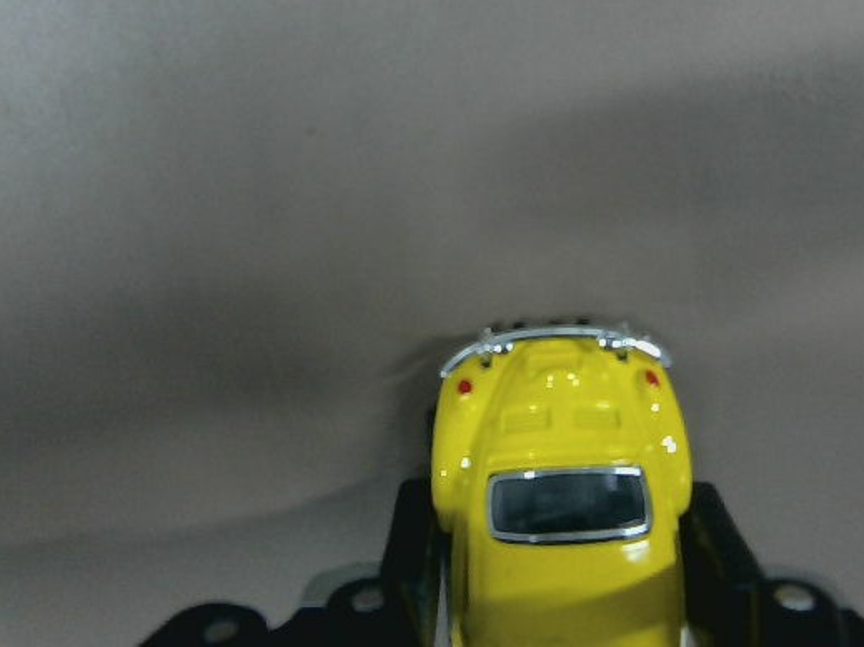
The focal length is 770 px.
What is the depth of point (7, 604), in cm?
16.5
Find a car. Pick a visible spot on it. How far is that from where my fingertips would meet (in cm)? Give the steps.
Where the fingertips would meet: pixel (553, 526), depth ≈ 16.0 cm
Car: pixel (558, 496), depth ≈ 12.9 cm
Ahead = object depth - fingertip depth = 12.9 - 16.0 = -3.1 cm
Right of the fingertips ≈ -0.1 cm
Down from the fingertips ≈ -1.7 cm
Distance = sqrt(ahead^2 + right^2 + down^2) = sqrt((-3.1)^2 + (-0.1)^2 + (-1.7)^2) = 3.5 cm
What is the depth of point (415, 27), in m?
0.137
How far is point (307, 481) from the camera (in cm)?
15.9
